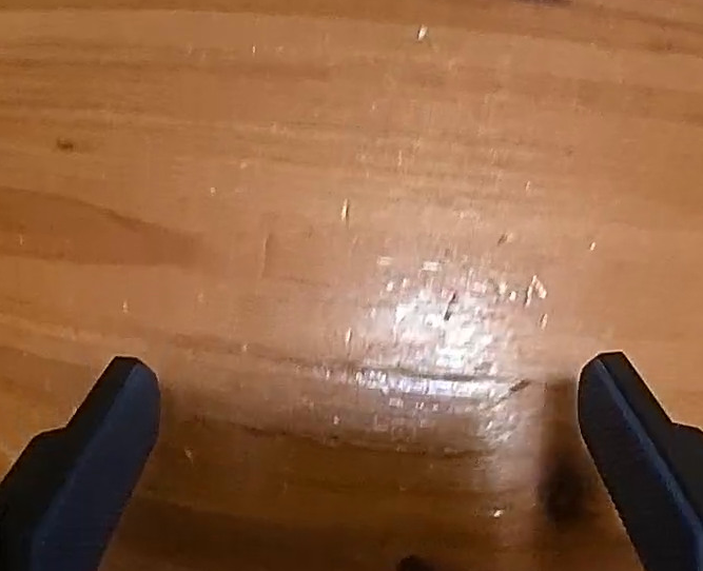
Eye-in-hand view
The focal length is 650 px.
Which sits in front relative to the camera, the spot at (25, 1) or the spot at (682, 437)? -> The spot at (682, 437)
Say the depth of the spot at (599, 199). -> 5.4 inches
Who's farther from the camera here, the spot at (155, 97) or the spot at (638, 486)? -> The spot at (155, 97)
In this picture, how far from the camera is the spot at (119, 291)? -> 5.4 inches
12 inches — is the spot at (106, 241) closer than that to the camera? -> Yes
